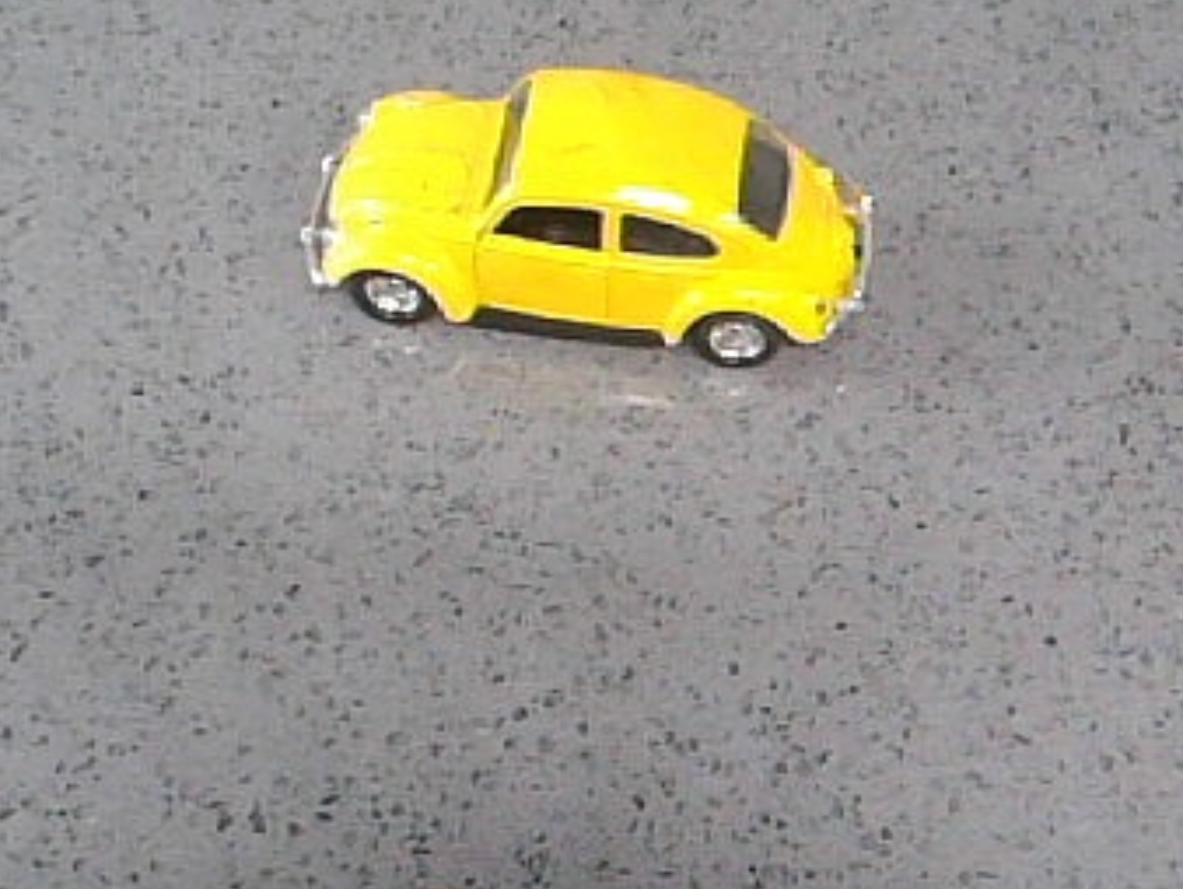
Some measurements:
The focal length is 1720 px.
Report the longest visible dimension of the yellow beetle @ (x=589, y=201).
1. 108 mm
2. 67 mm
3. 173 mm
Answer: 1.
